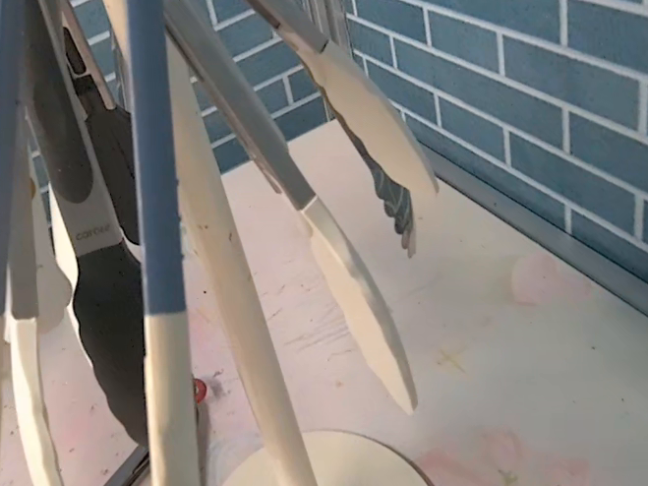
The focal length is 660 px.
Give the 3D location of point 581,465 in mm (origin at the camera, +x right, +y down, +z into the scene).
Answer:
(136, 114, 433)

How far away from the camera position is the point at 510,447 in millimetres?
446

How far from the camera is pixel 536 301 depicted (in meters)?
0.53

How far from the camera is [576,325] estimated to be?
505 mm

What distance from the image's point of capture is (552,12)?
49.6 cm

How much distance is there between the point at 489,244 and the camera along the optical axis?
0.58 meters

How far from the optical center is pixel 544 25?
50.8 cm

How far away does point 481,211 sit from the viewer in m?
0.61

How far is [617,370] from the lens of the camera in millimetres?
475

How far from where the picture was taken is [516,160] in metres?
0.61

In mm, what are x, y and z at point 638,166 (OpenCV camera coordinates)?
(200, -51, 503)
